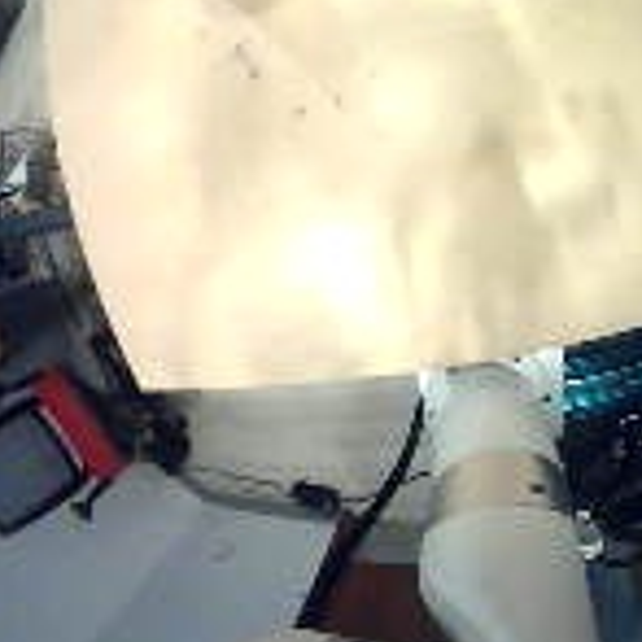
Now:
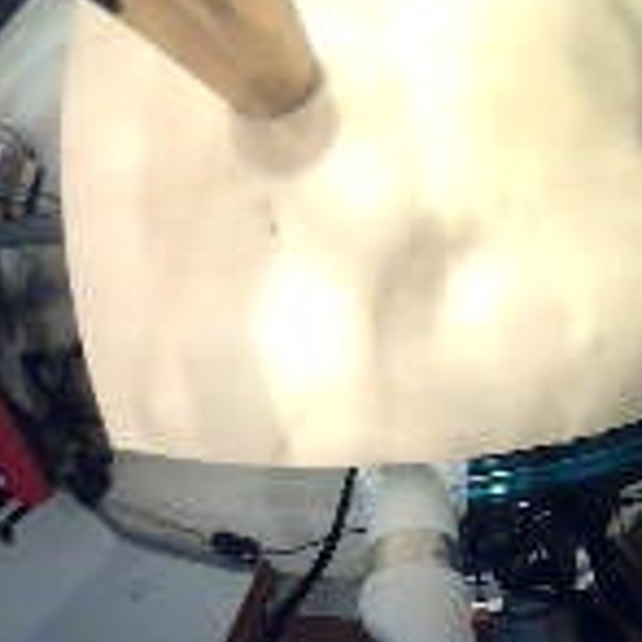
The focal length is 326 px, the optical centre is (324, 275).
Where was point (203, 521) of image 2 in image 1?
[280, 474]
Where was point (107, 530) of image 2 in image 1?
[191, 495]
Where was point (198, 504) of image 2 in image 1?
[274, 456]
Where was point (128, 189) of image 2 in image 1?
[112, 98]
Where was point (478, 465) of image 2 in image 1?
[571, 363]
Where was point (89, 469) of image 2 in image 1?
[167, 435]
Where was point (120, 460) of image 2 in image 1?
[197, 424]
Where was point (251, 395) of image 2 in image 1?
[269, 294]
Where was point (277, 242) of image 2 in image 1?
[268, 93]
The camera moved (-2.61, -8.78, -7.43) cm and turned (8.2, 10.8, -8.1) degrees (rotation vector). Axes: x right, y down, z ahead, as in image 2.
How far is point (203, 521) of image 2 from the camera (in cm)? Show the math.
Match in image 1: (280, 474)
Lens distortion: too large to triangulate
Depth by eye ≈ 127.8 cm
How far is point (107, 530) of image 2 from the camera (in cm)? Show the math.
Match in image 1: (191, 495)
Lens distortion: too large to triangulate
Depth by eye ≈ 132.6 cm
